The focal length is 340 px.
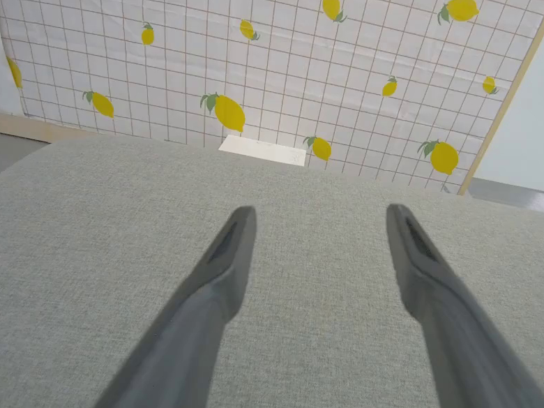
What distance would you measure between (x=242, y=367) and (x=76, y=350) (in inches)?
3.71

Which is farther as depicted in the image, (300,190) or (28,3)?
(28,3)

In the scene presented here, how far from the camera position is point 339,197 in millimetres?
365

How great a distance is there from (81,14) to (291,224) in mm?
823

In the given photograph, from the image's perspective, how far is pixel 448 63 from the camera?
0.747 metres

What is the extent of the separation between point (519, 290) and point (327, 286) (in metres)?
0.171

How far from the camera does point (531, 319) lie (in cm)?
24.5

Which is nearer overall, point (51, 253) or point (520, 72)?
point (51, 253)

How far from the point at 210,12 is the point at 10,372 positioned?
0.777m

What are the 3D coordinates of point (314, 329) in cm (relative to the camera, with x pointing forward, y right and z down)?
(22.4, 2.8, 8.2)

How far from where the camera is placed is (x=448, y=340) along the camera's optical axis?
6.2 centimetres

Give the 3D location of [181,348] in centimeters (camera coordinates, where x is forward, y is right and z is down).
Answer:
(7.0, -1.8, 2.9)

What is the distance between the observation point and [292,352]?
21.0 centimetres

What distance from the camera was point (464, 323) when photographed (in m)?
0.062

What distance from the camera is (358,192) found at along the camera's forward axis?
1.249ft

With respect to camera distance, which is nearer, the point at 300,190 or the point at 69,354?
the point at 69,354

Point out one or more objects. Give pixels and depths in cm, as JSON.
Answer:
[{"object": "lemon-print tiled wall", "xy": [280, 57], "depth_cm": 80.1}]

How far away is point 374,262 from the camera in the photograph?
280 mm
